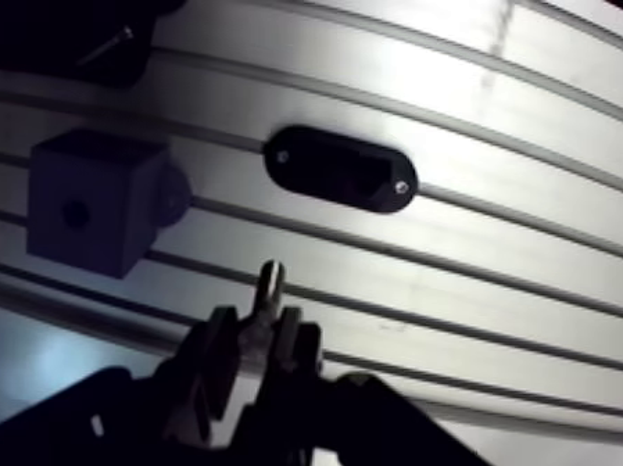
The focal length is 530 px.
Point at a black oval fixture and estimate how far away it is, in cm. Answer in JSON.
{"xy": [325, 165], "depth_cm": 34.4}
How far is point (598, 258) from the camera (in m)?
0.389
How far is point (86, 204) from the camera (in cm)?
29.4
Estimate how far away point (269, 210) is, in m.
0.371
